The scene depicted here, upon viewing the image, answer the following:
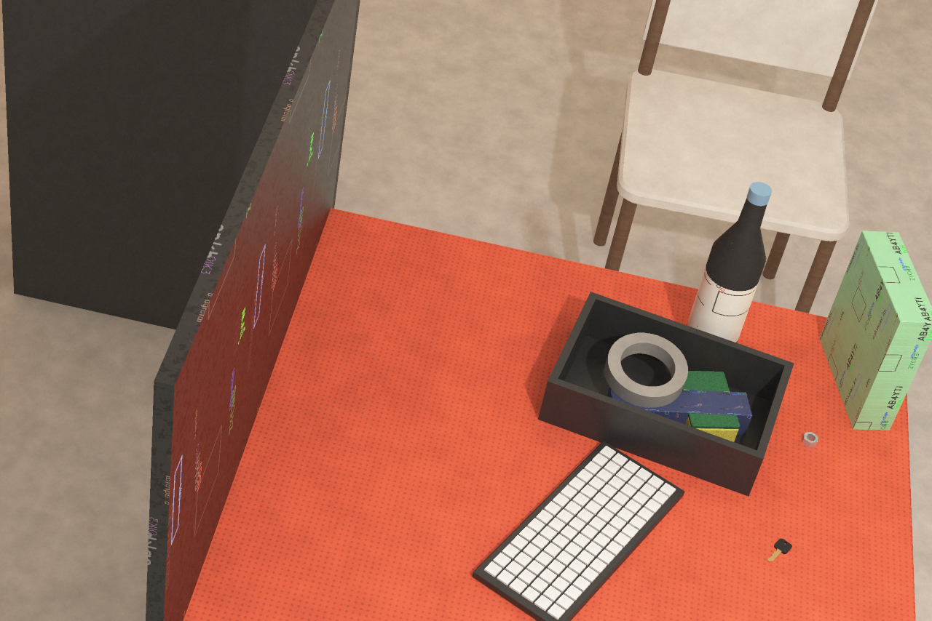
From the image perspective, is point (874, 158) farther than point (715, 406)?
Yes

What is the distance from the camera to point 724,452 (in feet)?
7.46

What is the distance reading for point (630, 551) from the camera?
2193 mm

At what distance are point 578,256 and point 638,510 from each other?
157.1 centimetres

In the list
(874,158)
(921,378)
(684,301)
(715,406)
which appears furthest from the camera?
(874,158)

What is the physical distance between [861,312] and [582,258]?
1.39 meters

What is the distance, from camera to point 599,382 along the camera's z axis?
2420mm

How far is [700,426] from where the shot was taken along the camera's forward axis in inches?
91.80

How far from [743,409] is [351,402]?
0.53 m

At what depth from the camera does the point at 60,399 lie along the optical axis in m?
3.24

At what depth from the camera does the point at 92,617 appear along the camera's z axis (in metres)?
2.90

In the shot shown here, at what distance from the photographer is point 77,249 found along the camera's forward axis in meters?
3.32

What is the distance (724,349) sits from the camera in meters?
2.41

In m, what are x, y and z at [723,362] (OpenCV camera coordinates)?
(0.361, 0.073, 2.429)

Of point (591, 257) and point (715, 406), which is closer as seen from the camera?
point (715, 406)

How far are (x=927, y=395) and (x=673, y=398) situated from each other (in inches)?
56.24

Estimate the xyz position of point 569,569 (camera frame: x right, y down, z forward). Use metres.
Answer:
(0.129, 0.322, 2.149)
